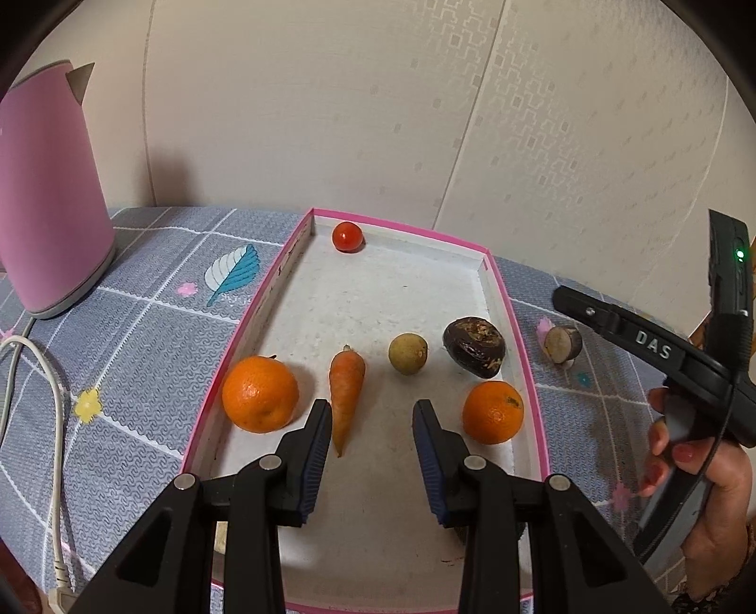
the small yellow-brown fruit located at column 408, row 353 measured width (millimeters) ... 25
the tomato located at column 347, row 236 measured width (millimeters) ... 31
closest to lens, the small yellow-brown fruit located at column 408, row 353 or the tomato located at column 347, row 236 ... small yellow-brown fruit
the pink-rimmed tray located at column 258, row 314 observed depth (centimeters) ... 18
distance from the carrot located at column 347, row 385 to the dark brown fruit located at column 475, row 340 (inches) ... 4
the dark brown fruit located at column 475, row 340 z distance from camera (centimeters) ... 19
